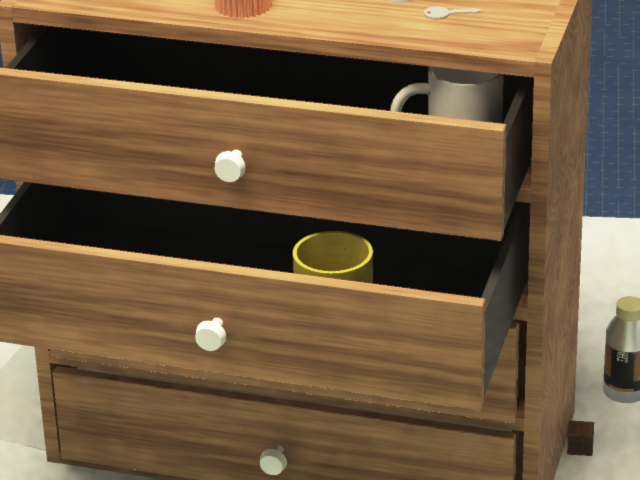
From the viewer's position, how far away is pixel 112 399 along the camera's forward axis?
2.31 meters

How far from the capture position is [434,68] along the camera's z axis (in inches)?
81.63

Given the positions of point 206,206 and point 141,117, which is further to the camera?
point 206,206

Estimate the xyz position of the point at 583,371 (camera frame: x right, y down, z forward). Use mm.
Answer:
(294, 147, 2514)

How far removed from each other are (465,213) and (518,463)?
0.38 metres

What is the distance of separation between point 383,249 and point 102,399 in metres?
0.34

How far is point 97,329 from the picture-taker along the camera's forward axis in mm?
2058

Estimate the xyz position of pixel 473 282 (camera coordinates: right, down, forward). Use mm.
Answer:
(147, 41, 2161)

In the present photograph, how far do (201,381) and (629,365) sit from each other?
1.572 ft

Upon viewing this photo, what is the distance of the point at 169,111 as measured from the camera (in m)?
2.00

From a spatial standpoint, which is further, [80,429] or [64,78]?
[80,429]

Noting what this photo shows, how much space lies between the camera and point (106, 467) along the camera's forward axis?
2.38 metres

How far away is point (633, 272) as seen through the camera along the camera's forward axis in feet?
8.81

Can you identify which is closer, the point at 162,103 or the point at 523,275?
the point at 162,103

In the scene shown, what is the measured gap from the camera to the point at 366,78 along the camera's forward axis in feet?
7.19

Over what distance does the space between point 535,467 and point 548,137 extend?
373 mm

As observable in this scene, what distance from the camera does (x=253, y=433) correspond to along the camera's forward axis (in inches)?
89.88
